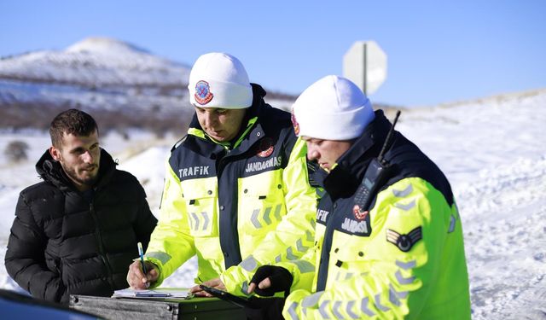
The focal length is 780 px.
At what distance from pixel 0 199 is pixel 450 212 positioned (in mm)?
15234

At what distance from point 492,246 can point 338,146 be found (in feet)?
21.5

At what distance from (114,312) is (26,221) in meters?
1.64

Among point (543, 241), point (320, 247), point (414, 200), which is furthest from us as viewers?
point (543, 241)

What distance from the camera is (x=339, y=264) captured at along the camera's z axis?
3.25 meters

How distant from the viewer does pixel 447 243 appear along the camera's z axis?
10.2 ft

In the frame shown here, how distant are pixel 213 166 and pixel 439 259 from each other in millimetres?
1667

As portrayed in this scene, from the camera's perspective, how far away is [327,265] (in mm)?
3359

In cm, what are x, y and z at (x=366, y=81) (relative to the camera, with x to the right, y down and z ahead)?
(140, -118, 1170)

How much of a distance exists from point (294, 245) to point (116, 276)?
147 centimetres

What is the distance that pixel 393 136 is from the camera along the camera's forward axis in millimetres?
3227

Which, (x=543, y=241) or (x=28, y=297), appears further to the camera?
(x=543, y=241)

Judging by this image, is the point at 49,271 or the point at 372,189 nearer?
the point at 372,189

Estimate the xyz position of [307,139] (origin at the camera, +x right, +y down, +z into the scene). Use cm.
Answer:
(15, -9, 339)

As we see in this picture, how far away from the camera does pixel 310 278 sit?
3682 mm

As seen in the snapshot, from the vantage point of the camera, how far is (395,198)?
9.83ft

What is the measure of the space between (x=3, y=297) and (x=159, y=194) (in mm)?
13271

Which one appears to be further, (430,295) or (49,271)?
(49,271)

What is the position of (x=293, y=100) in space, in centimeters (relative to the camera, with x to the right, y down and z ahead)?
(203, -604, 7881)

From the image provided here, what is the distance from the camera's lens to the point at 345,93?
10.8 feet

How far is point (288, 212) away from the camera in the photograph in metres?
4.11

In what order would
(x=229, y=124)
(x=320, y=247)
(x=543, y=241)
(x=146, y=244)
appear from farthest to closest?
(x=543, y=241) → (x=146, y=244) → (x=229, y=124) → (x=320, y=247)

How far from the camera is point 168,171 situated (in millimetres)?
4562
